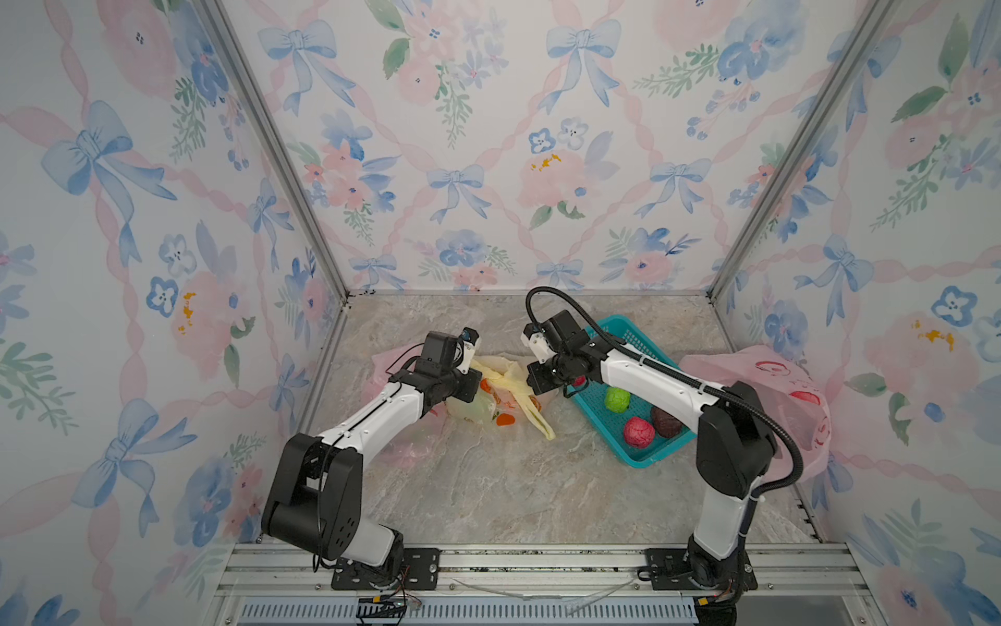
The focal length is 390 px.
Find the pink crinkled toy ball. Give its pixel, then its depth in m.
(638, 432), 0.876 m
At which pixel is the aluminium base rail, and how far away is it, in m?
(595, 578), 0.755 m
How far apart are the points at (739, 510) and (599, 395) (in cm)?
46.2
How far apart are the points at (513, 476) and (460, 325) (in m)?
0.47
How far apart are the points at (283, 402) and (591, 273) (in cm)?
93.4
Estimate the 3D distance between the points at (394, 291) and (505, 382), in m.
0.57
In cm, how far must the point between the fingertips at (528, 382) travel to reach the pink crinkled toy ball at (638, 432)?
27.0
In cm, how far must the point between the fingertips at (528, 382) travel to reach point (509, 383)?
4.6
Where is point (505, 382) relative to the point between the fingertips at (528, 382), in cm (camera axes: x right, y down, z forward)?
-5.3, -0.1, -1.1
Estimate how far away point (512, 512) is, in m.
0.83
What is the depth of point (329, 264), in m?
1.15
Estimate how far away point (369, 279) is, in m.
1.24
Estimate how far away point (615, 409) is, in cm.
94.1
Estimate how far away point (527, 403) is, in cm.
89.3
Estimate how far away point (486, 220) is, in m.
1.08
